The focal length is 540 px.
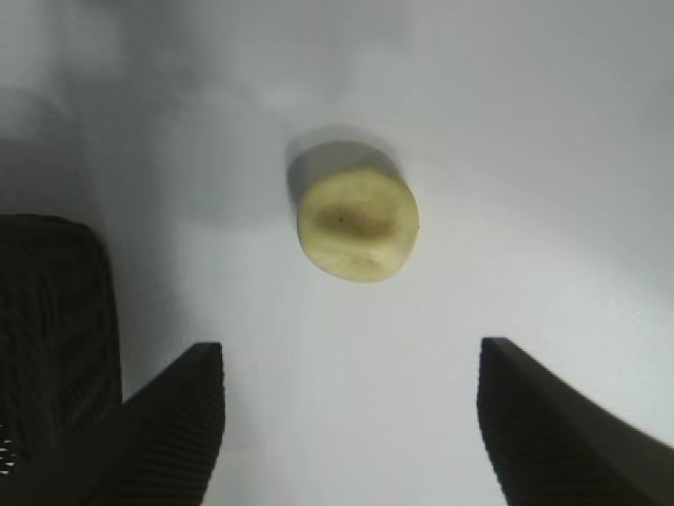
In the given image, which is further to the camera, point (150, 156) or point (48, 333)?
point (150, 156)

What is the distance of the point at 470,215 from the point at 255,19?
0.486 ft

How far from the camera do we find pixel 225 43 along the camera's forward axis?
280mm

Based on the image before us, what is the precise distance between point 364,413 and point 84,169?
0.20 meters

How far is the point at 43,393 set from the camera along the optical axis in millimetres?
222

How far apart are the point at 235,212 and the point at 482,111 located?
13.8 centimetres

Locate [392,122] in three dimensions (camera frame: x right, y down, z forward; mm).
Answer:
(26, -60, 274)

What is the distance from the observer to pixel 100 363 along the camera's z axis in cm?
28.2

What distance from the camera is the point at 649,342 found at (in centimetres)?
27.4

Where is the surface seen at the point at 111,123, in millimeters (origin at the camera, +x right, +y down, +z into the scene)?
(-123, -63, 292)

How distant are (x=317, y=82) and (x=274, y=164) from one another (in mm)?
48

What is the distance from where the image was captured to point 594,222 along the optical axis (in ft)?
0.88

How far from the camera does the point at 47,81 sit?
0.964ft

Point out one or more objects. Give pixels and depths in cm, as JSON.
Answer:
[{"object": "pastry", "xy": [358, 225], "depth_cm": 25.0}]

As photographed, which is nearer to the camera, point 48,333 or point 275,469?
point 48,333

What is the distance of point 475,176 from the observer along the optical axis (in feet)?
0.89

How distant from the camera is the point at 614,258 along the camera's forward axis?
270mm
